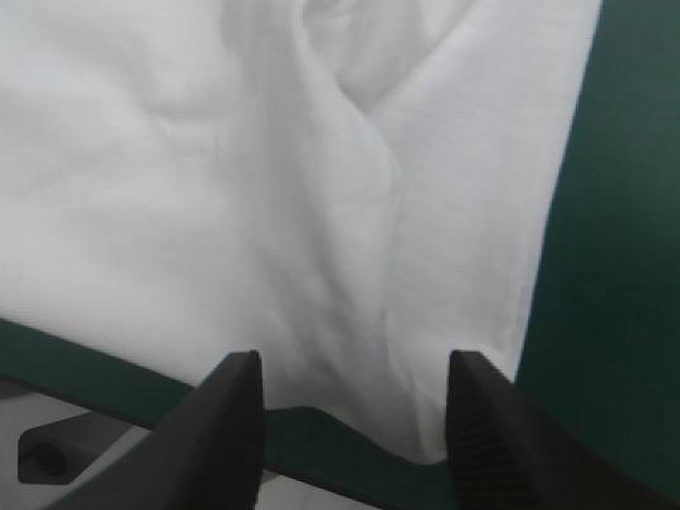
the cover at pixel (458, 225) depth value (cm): 13.6
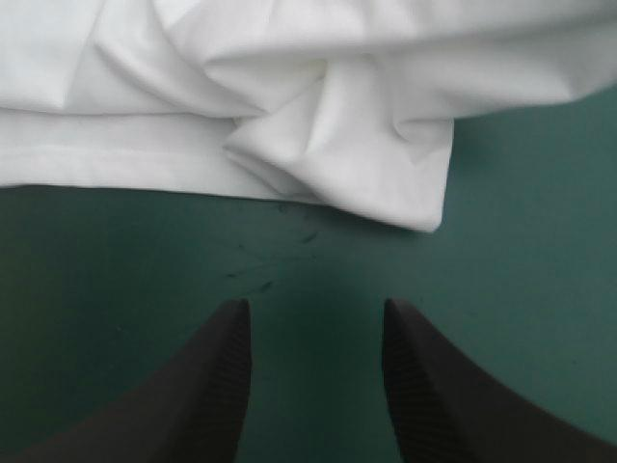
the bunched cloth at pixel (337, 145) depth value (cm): 21.3
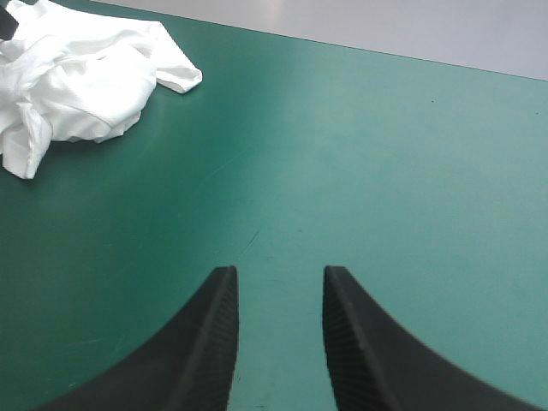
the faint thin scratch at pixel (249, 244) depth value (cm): 34.0
